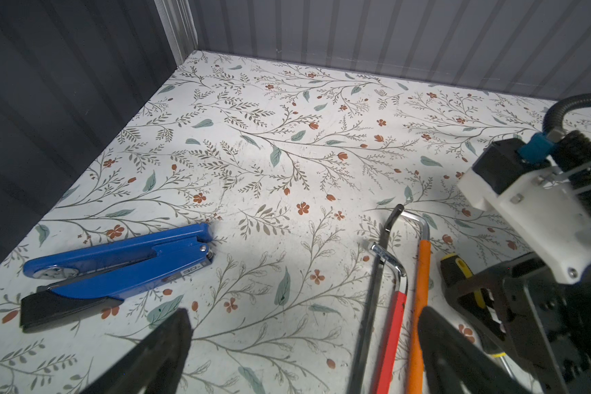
| lateral correction for the blue stapler | 18.0 cm to the left. |
| jaw tips to the blue stapler forward along the approach axis | 9.5 cm. |
